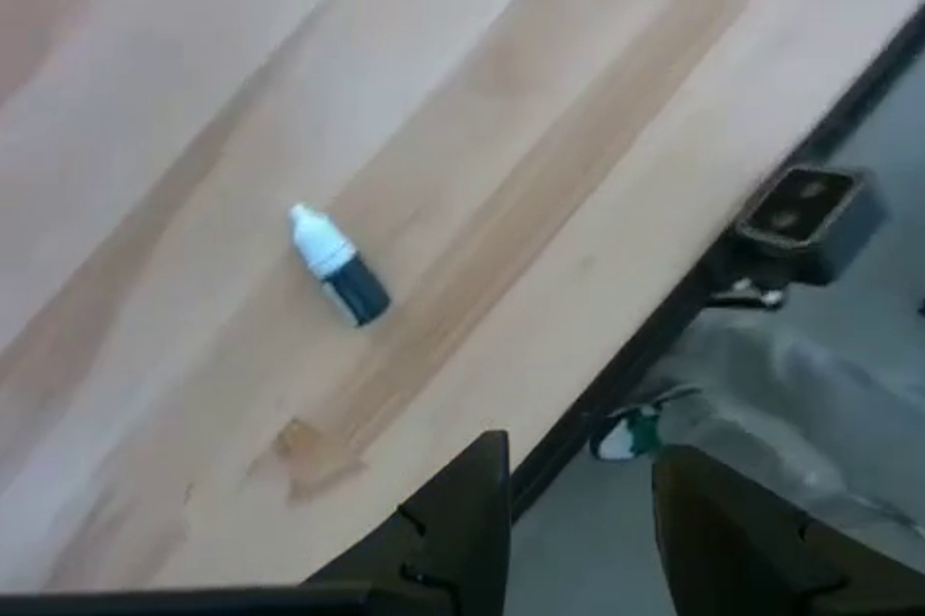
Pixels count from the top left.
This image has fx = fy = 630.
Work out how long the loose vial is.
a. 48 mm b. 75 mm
a
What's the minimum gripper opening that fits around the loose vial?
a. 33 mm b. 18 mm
b
